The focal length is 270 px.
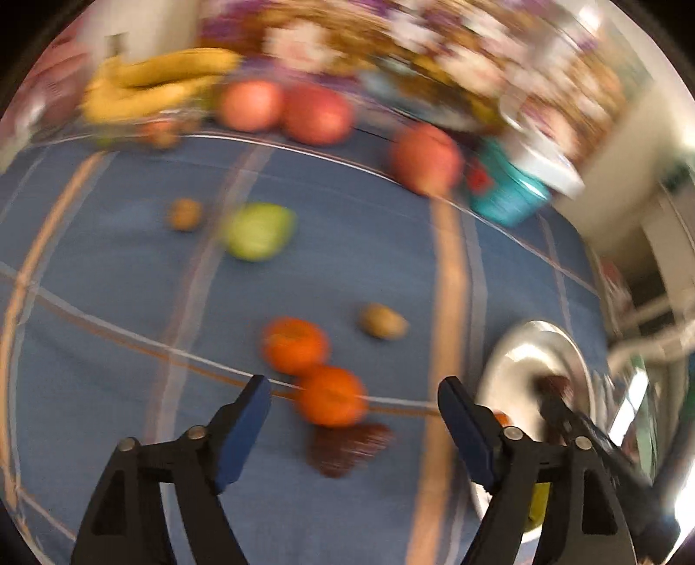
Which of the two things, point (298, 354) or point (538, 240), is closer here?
point (298, 354)

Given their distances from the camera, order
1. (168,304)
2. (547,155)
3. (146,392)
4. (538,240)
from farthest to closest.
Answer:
(538,240) > (547,155) > (168,304) > (146,392)

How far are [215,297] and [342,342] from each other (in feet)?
0.325

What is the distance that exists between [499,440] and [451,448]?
0.149 meters

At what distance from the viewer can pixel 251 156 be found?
224 mm

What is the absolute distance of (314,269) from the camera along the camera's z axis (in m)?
0.204

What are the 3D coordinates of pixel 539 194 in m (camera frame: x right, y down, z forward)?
(0.230, -0.135, 0.247)

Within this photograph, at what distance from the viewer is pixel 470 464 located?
0.231ft

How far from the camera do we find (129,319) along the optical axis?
0.148m

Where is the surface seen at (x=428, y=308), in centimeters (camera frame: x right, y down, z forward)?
(6.5, 0.3, 22.1)

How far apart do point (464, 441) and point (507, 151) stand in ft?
0.989

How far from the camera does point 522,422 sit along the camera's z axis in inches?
8.62

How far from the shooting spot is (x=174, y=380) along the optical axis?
14.8 centimetres

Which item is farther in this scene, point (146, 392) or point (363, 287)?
point (363, 287)

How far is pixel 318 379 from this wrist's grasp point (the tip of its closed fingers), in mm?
32

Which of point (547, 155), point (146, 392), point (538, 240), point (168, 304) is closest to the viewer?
point (146, 392)

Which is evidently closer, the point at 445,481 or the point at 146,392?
the point at 146,392

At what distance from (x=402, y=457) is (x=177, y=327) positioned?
19.0cm

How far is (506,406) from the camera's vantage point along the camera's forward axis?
0.218m

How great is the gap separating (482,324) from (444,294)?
0.167ft

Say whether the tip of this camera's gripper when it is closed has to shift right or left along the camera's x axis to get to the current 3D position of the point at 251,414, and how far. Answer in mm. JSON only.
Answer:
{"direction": "left", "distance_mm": 34}

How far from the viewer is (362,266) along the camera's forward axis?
216 millimetres

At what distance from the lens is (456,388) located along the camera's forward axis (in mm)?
92

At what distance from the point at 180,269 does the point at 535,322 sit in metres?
0.322

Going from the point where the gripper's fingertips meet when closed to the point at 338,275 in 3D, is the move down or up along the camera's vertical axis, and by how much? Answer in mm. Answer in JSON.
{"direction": "up", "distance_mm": 58}

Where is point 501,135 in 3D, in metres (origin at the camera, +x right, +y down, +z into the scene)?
(0.183, -0.206, 0.238)

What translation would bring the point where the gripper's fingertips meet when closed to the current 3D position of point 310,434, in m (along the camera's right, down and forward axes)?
(-0.027, 0.053, 0.034)
